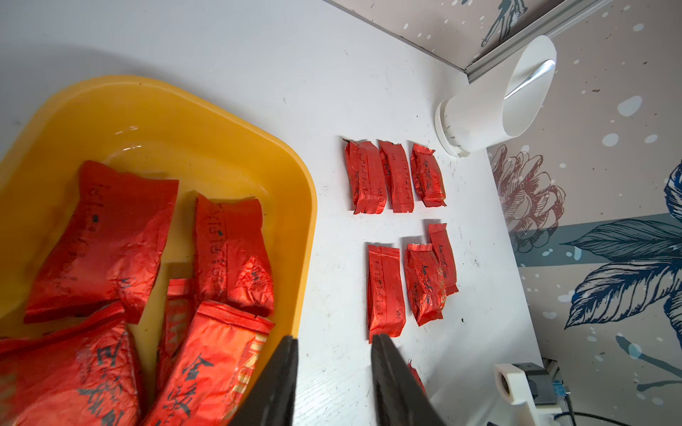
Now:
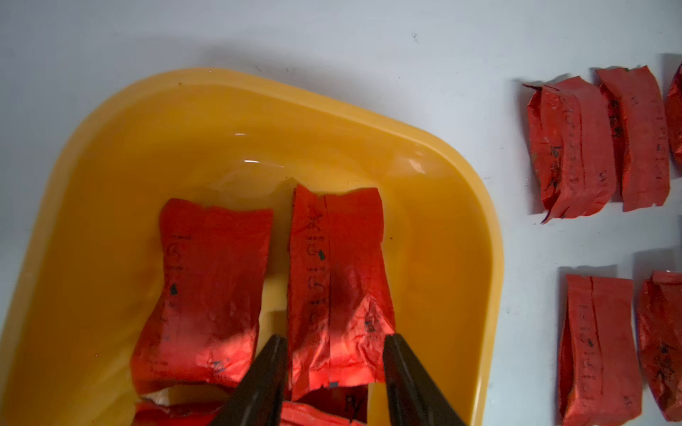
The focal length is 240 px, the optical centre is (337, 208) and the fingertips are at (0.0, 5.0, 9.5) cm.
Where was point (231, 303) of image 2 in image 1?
[141, 236]
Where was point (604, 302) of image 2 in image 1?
[386, 260]
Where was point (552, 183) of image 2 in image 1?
[356, 191]
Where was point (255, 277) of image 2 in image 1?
[162, 222]
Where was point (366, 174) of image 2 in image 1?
[246, 173]
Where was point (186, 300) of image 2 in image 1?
[102, 228]
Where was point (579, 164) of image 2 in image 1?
[367, 182]
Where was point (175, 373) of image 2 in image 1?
[81, 290]
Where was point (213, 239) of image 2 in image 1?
[126, 192]
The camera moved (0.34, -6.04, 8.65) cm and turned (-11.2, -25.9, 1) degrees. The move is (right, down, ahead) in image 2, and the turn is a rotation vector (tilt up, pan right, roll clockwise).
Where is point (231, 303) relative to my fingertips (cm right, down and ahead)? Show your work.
In image 1: (141, 236)
Lens distortion: small
Corrected for the turn = (141, 236) rotated by (11.2, 25.9, -1) degrees = (281, 189)
Shift in y = 189 - 303 = -114 px
Pixels from centre = 189 - 208 = -19 px
Depth = (focal length * move down - pixels from centre * move ahead) / shift = (240 * (-6.04) - (-19) * 8.65) / (-114) = (-1449.6 - (-164.35)) / (-114) = -1285.25 / (-114) = 11.3 cm
Right of the camera: about -5.0 cm
Down from the camera: about 4.2 cm
From the fingertips = (right, down, depth) - fingertips = (-5.0, 4.2, 11.3) - (0.0, 5.0, 9.5) = (-5.0, -0.8, 1.8) cm
Would closing now pinch that exact spot? no
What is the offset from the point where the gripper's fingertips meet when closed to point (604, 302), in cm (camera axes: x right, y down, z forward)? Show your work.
In image 1: (386, 260)
Lens distortion: small
Corrected for the turn = (386, 260) rotated by (11.2, 25.9, -1) degrees = (518, 216)
Shift in x = 518 - 604 = -86 px
Pixels from centre = 518 - 337 = 181 px
Depth = (focal length * move right - pixels from centre * move ahead) / shift = (240 * 0.34 - 181 * 8.65) / (-86) = (81.6 - 1565.65) / (-86) = -1484.05 / (-86) = 17.3 cm
Right of the camera: about 19.4 cm
Down from the camera: about 6.4 cm
From the fingertips = (right, down, depth) - fingertips = (19.4, 6.4, 17.3) - (0.0, 5.0, 9.5) = (19.4, 1.4, 7.8) cm
Would closing now pinch that exact spot? no
